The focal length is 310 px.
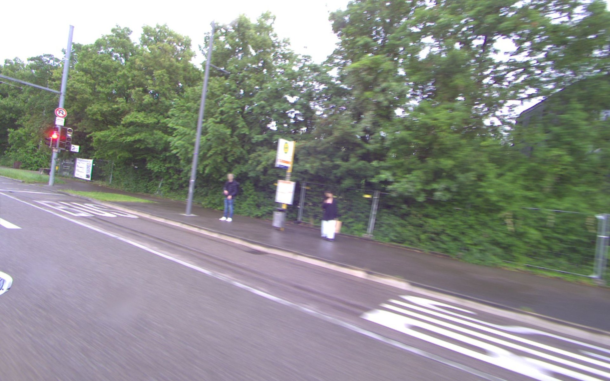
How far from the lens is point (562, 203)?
9603 mm

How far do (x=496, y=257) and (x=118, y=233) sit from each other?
1129 centimetres

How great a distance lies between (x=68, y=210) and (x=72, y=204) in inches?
74.7

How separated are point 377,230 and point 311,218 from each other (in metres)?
3.35

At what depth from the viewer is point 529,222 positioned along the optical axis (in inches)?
398

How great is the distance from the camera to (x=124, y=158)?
2246 centimetres

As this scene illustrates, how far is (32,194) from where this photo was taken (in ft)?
49.3

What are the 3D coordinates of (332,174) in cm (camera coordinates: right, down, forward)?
(116, -105, 1381)

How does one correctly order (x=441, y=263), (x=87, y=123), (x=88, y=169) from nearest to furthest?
(x=441, y=263), (x=87, y=123), (x=88, y=169)

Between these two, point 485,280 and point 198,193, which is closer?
point 485,280

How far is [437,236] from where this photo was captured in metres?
11.6

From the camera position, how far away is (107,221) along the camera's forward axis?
394 inches

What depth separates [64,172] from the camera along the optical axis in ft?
98.8

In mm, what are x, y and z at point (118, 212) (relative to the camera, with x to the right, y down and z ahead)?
(-7630, 537, 12739)

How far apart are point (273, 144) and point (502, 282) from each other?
12.8 metres

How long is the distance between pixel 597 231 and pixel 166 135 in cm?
2219

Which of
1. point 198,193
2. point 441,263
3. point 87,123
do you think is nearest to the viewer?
point 441,263

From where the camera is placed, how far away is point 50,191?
17307mm

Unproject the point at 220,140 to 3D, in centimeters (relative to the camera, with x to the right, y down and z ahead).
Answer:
(-426, -281, 1558)

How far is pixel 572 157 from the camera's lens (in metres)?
10.2

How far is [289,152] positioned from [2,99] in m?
51.3

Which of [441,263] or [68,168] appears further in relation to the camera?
[68,168]
